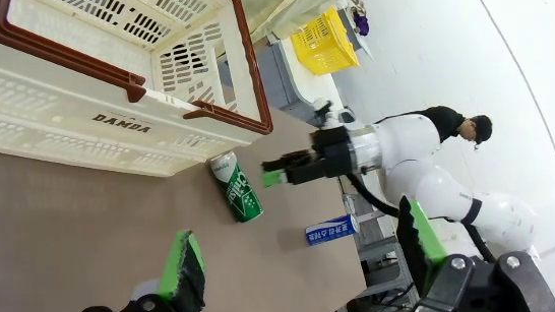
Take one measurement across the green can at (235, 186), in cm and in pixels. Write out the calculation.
True span ~ 4.9 cm
Endpoints: (225, 192), (248, 181)
Apparent span = sqrt((248 - 225)**2 + (192 - 181)**2) = 25 px
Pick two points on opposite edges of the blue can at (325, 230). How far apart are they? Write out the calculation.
True span ~ 12.8 cm
Endpoints: (307, 236), (356, 222)
Apparent span = sqrt((356 - 307)**2 + (236 - 222)**2) = 51 px
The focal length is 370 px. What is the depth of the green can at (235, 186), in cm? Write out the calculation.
Distance from the camera = focal length * true span / apparent span = 370 * 4.9 / 25 = 72.5 cm
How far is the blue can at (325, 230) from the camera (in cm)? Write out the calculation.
Distance from the camera = focal length * true span / apparent span = 370 * 12.8 / 51 = 92.9 cm
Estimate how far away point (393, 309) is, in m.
2.393
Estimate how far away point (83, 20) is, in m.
0.531
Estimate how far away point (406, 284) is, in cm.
224.4
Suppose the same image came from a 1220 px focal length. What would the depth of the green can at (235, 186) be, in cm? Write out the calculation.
Distance from the camera = focal length * true span / apparent span = 1220 * 4.9 / 25 = 239.1 cm
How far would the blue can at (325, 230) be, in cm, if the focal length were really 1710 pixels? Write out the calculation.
Distance from the camera = focal length * true span / apparent span = 1710 * 12.8 / 51 = 429.2 cm
